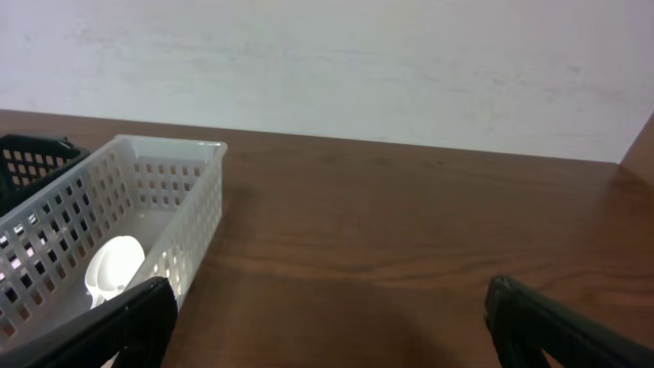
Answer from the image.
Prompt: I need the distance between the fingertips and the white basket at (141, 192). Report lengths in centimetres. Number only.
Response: 35.9

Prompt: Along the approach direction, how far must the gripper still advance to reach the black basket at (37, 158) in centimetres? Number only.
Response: 25.4

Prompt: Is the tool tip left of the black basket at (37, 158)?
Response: No

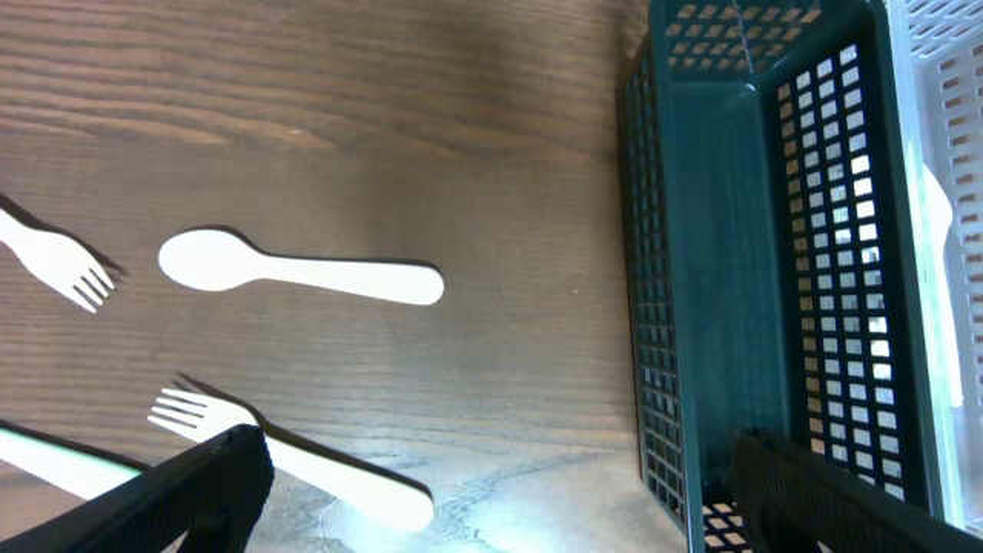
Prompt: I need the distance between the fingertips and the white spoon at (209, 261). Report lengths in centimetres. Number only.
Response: 25.2

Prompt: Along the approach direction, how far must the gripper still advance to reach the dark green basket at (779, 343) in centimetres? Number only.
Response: 19.9

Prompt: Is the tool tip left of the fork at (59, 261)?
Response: No

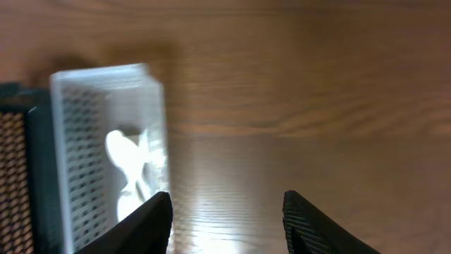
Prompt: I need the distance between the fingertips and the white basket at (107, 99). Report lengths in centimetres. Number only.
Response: 35.0

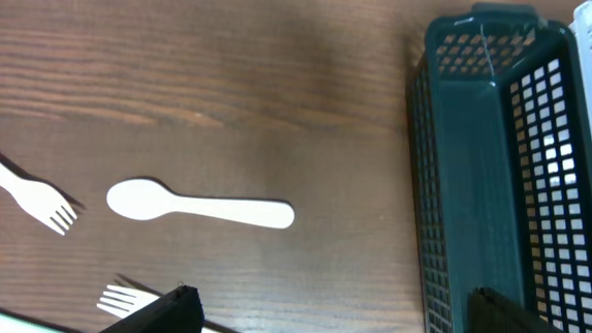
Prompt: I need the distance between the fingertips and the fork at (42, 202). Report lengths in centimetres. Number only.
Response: 30.2

